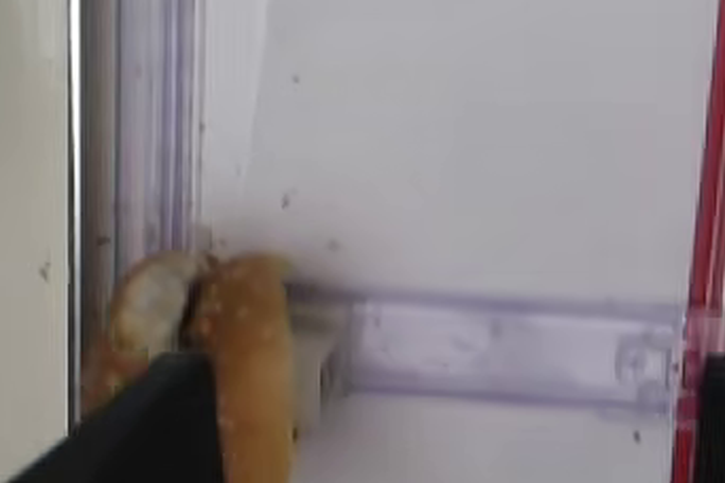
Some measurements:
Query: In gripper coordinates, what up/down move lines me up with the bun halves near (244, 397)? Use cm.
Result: Move the gripper 6.6 centimetres down.
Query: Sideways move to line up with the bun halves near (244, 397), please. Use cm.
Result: Roughly 4.9 centimetres left.
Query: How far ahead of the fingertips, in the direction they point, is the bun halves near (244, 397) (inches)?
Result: Something like 4.0 inches.
